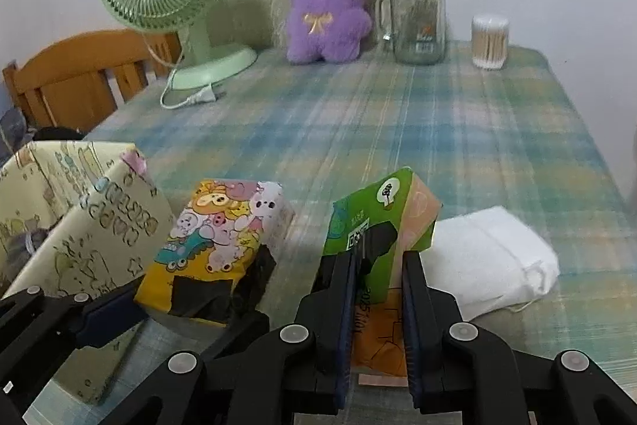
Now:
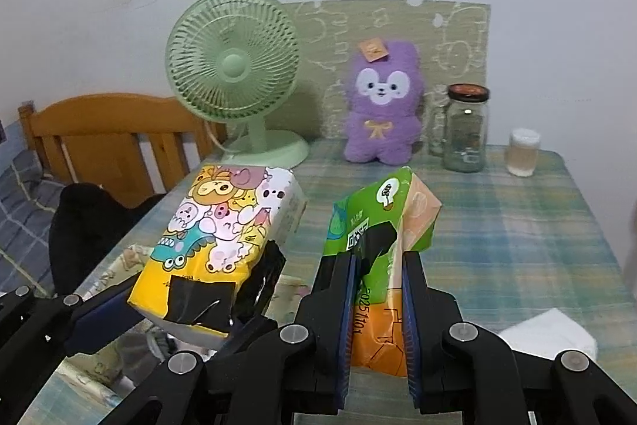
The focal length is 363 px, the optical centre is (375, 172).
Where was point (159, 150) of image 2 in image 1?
[123, 83]
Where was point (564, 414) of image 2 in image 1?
on the gripper
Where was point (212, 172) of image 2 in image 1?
moved
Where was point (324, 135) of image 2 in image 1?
[276, 44]
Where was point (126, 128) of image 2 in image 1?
[94, 66]
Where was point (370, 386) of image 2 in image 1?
hidden
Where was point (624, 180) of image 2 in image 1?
[624, 90]
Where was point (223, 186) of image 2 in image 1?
moved
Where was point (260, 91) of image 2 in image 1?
out of view
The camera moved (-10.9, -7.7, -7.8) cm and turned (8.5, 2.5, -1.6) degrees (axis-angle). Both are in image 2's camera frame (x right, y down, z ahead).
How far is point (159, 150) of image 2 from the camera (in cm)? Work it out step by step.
Same point in image 1: (123, 83)
Lens distortion: too large to triangulate
Depth ~ 80.4 cm
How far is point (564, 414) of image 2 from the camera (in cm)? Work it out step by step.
Same point in image 1: it moves with the camera, so can't triangulate
Depth ~ 5.3 cm
